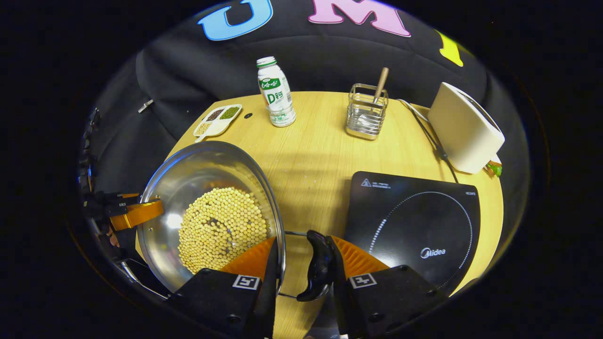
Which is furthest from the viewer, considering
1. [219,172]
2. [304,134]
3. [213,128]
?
[213,128]

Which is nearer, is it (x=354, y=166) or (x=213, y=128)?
(x=354, y=166)

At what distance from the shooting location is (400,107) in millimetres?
371

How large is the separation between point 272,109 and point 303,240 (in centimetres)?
31.3

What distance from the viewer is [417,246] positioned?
133 millimetres

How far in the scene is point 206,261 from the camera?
0.494 ft

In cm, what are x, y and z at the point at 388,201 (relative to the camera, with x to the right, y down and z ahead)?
(11.7, 4.4, 17.7)

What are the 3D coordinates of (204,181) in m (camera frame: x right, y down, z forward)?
(-0.156, 0.015, 0.204)

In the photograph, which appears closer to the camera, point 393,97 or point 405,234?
point 405,234

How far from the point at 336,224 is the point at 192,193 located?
0.244m

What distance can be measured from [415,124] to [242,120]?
52.4 cm

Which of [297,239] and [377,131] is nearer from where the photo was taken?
[297,239]

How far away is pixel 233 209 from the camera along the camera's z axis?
190 millimetres

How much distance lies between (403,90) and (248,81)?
0.666m

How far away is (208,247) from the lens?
0.164 meters

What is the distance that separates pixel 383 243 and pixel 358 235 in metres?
0.036

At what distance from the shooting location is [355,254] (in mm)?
95

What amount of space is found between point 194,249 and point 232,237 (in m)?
0.085

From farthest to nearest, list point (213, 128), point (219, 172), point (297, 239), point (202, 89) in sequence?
point (202, 89) > point (213, 128) > point (297, 239) > point (219, 172)

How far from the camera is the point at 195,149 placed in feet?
0.561

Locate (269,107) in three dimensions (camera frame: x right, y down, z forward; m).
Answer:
(-0.075, -0.172, 0.313)

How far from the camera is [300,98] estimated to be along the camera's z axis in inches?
18.02

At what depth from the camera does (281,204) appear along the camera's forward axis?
256 millimetres
